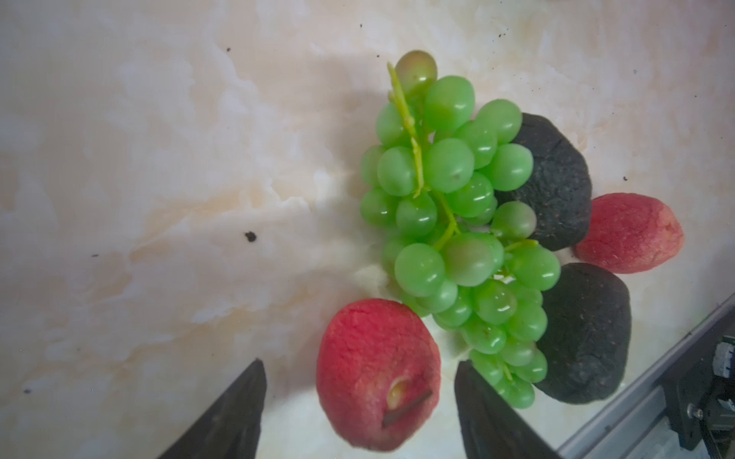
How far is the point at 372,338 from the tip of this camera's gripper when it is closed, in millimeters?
14

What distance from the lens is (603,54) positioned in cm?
23.0

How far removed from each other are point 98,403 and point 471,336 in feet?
0.522

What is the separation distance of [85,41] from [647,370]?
445 millimetres

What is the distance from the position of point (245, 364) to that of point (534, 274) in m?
0.134

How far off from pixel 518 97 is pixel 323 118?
0.494ft

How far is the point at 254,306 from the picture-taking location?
0.121 metres

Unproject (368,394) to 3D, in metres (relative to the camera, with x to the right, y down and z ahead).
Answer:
(0.003, 0.055, 0.091)

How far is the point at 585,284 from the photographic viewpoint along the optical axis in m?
0.163

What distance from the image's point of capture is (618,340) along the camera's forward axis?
0.480 ft

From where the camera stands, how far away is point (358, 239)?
14.0 cm

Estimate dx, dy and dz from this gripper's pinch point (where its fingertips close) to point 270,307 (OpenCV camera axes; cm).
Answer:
(-4.2, -1.5, 2.9)

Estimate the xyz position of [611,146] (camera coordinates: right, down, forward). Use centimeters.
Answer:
(22.6, -6.8, 23.0)

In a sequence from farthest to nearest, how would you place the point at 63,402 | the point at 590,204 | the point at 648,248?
the point at 648,248 > the point at 590,204 > the point at 63,402

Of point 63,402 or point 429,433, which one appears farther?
point 429,433

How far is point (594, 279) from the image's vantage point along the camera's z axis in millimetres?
164

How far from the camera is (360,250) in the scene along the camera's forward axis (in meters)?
0.141

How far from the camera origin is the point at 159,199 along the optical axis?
109 mm

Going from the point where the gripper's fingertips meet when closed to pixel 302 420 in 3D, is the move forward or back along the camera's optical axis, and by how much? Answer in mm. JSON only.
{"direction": "forward", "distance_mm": 33}

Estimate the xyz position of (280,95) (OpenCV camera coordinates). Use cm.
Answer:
(-3.9, -6.2, 12.8)

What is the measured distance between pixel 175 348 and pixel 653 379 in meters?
0.388

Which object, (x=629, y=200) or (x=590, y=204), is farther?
(x=629, y=200)

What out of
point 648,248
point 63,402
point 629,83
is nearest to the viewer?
point 63,402

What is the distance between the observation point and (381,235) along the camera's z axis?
145 mm

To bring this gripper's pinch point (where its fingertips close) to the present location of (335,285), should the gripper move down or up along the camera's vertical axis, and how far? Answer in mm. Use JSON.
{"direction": "up", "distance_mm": 23}

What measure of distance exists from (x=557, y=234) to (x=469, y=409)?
0.351 feet

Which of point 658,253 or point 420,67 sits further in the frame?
point 658,253
